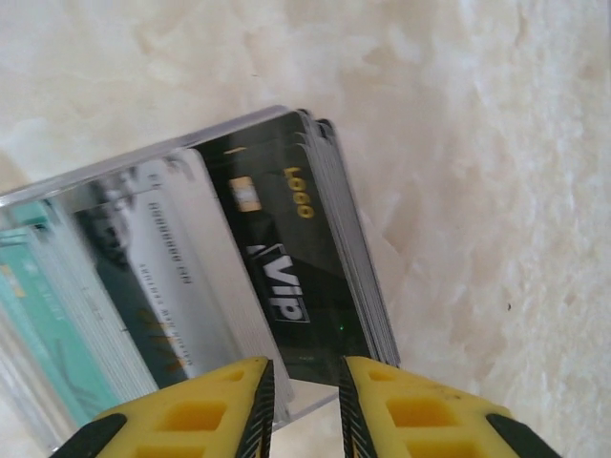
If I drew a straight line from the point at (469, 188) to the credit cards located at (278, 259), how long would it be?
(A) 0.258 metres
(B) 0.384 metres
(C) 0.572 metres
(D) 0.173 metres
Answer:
D
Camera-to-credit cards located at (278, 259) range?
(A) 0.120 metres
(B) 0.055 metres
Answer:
A
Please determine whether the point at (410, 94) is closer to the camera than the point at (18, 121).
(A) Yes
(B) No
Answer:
B
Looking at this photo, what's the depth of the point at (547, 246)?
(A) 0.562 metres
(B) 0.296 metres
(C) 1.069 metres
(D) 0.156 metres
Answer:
B
